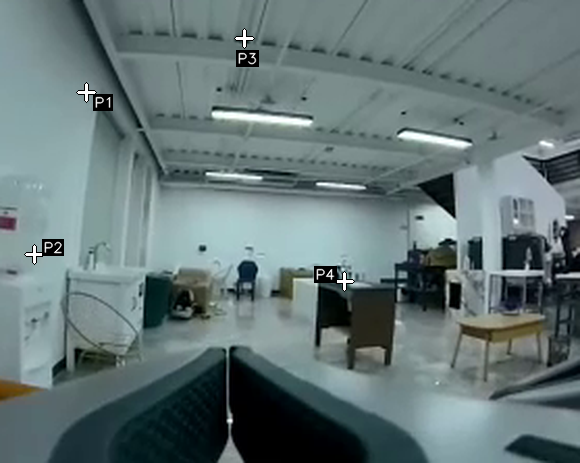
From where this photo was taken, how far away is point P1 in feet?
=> about 6.8 feet
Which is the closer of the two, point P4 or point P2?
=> point P2
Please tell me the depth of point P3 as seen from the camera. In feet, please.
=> about 8.0 feet
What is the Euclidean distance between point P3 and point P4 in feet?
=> about 8.1 feet
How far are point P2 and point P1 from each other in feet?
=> about 5.4 feet
